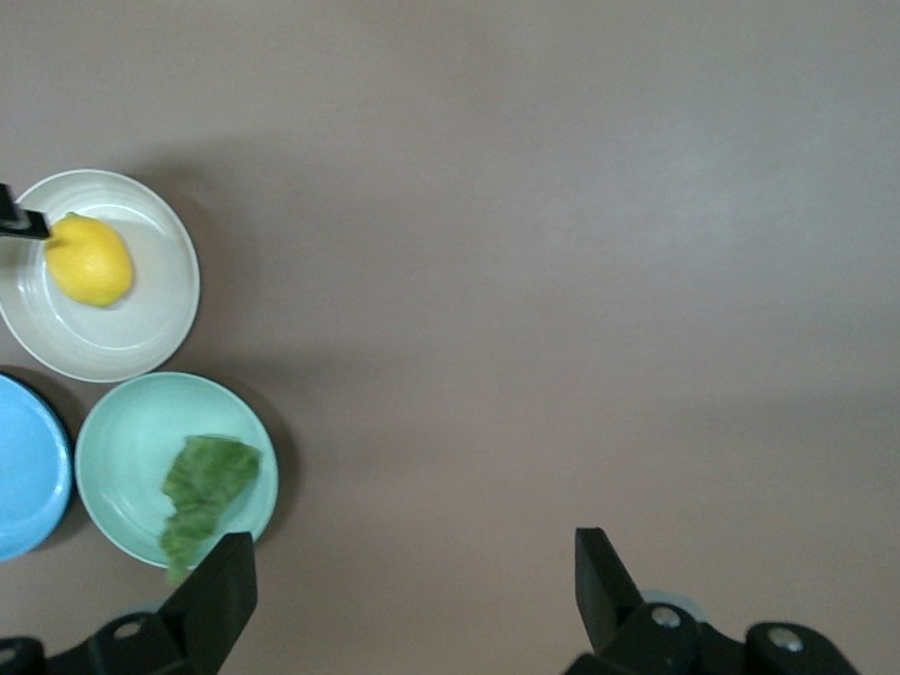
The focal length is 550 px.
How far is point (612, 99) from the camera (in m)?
0.47
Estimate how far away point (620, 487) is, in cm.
52.1
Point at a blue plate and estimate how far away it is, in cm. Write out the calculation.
Location: (35, 456)
Edge pixels: (35, 394), (35, 546)
Size in the image = 546 - 394 = 152 px
Real size: about 14.8 cm
Depth = focal length * real size / size in the image = 550 * 14.8 / 152 = 53.6 cm
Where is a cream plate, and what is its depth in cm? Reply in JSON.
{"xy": [114, 343], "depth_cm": 51.6}
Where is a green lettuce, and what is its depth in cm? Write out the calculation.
Location: (211, 471)
Edge pixels: (160, 542), (234, 439)
Size in the image = sqrt((234 - 160)^2 + (542 - 439)^2) = 127 px
Real size: about 12.3 cm
Depth = focal length * real size / size in the image = 550 * 12.3 / 127 = 53.3 cm
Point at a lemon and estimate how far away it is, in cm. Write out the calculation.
Location: (86, 253)
Edge pixels: (57, 282), (120, 237)
Size in the image = sqrt((120 - 57)^2 + (282 - 237)^2) = 77 px
Real size: about 6.5 cm
Depth = focal length * real size / size in the image = 550 * 6.5 / 77 = 46.4 cm
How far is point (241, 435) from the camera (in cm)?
52.4
